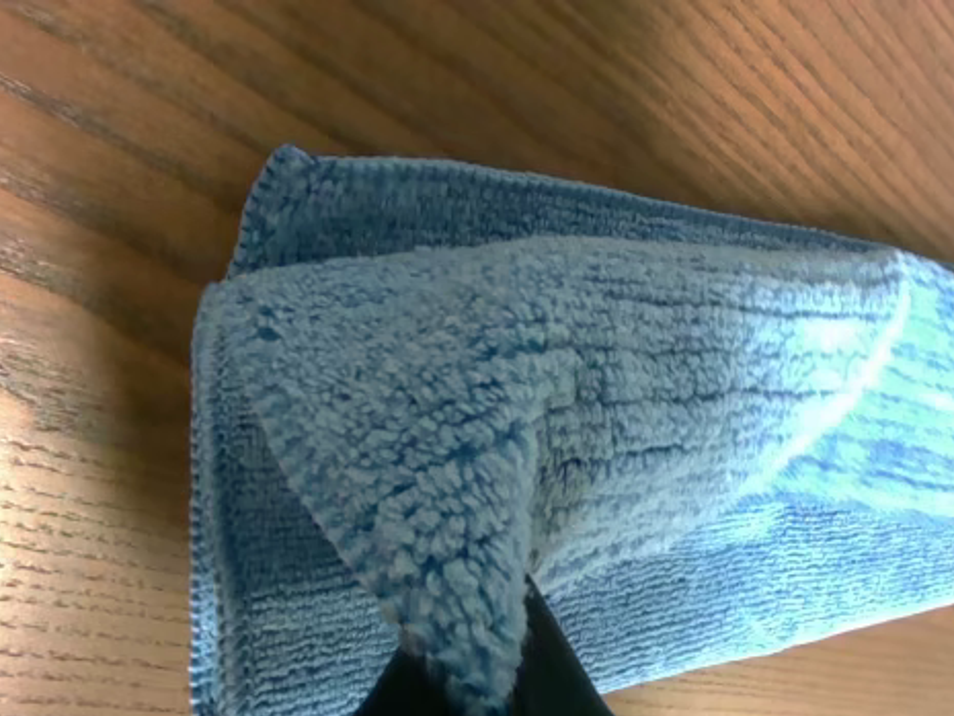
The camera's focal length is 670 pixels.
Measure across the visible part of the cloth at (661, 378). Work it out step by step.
True span: about 11.5 cm
Endpoints: (661, 204), (661, 675)
Span in the image = 675 - 204 = 471 px
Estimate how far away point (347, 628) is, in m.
0.12
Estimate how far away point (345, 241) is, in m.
0.12
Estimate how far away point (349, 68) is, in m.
0.12
